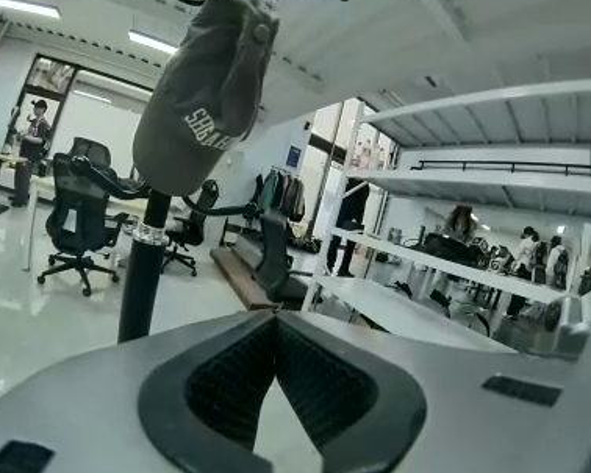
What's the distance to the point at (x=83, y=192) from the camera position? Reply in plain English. From where the picture was taken, the point at (x=83, y=192) is about 121 centimetres away.
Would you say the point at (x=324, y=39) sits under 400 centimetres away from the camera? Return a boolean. true
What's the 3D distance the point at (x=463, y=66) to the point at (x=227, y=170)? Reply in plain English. In the real scene, the point at (x=463, y=66) and the point at (x=227, y=170) are separated by 356 centimetres, point to point.
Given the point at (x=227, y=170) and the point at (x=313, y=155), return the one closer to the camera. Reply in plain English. The point at (x=227, y=170) and the point at (x=313, y=155) differ in depth, and the closer of them is the point at (x=227, y=170).
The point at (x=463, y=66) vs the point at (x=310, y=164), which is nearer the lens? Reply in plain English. Between the point at (x=463, y=66) and the point at (x=310, y=164), the one closer to the camera is the point at (x=463, y=66).
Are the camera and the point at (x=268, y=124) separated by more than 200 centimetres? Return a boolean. true
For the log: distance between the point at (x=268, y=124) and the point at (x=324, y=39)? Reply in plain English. The 3D distance between the point at (x=268, y=124) and the point at (x=324, y=39) comes to 234 centimetres.
